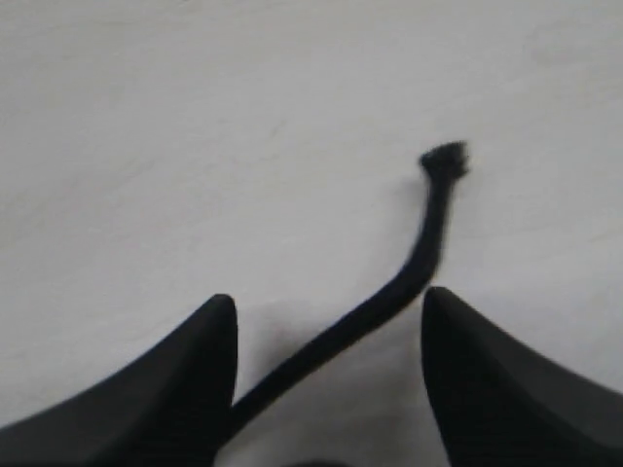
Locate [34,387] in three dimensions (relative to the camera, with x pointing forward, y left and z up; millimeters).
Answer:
(149, 85, -53)

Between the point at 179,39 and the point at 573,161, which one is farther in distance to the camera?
the point at 179,39

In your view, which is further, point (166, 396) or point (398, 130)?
point (398, 130)

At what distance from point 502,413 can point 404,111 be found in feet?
0.366

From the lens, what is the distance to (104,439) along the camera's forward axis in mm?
56

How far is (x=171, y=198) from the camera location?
0.537ft

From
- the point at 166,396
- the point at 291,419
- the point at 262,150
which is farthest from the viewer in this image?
the point at 262,150

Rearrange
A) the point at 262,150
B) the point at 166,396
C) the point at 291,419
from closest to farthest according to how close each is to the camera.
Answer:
the point at 166,396
the point at 291,419
the point at 262,150

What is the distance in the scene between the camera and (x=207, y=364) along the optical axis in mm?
92

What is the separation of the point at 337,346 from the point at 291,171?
0.059 metres

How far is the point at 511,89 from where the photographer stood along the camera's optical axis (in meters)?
0.160

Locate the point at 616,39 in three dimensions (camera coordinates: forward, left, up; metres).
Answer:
(0.162, -0.102, 0.059)

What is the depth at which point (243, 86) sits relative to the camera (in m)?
0.175

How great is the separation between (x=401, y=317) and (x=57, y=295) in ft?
0.362

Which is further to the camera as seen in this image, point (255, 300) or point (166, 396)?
point (255, 300)

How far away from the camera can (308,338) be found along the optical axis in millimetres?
143

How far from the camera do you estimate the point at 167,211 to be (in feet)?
0.532

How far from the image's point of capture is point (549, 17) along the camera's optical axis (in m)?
0.167

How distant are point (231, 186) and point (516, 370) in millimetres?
109

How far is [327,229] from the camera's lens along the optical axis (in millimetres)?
153

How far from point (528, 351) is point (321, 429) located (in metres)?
0.069

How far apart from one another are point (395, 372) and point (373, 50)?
11.0 centimetres

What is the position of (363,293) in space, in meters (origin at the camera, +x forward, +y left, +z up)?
(0.145, -0.016, -0.024)
